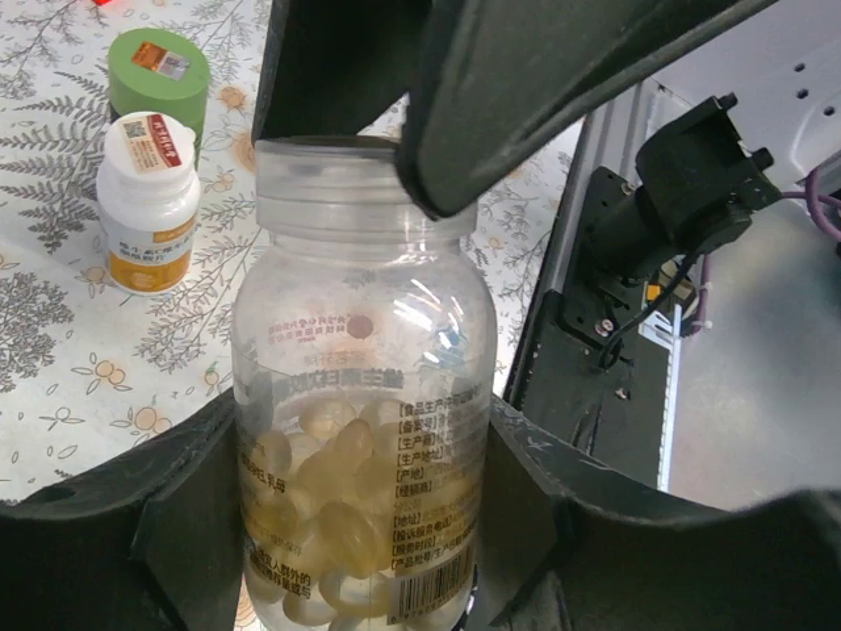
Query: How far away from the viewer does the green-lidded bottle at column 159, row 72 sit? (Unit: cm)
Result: Approximately 28 cm.
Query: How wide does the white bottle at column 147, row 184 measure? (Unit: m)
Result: About 0.05 m, judging by the image.
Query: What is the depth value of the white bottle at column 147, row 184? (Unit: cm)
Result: About 26 cm.
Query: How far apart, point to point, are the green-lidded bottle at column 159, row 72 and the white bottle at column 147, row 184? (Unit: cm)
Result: My estimate is 7 cm.
